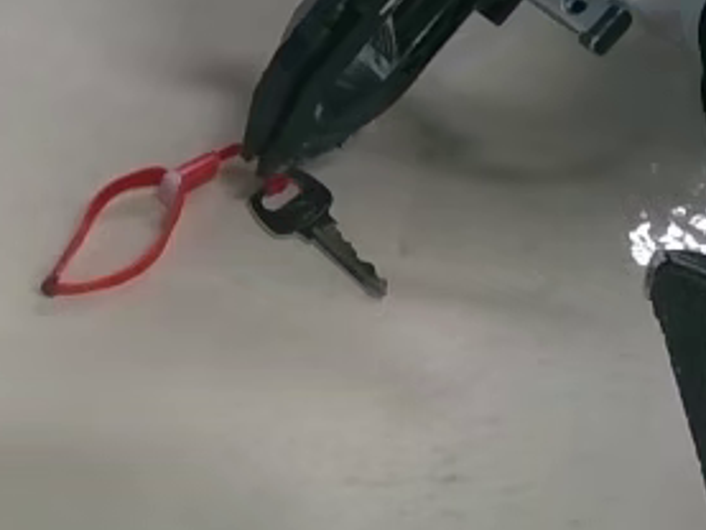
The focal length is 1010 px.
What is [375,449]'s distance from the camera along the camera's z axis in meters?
0.265

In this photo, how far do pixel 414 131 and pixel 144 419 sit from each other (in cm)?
12.6

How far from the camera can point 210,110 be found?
32.0cm

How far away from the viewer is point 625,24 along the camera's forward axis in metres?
0.241

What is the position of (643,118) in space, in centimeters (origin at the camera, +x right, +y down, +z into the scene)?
(9.1, -4.7, 33.1)

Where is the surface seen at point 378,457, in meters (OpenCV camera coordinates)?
(0.006, 0.050, 0.264)

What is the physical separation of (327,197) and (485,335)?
2.35 inches

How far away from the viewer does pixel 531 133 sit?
32.5cm

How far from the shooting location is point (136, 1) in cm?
34.5

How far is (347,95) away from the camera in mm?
273

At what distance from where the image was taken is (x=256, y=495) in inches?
10.07

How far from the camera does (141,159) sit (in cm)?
30.8

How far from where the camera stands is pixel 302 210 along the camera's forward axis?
29.5cm

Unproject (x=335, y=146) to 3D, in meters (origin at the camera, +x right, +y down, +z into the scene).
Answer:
(-0.006, -0.034, 0.288)
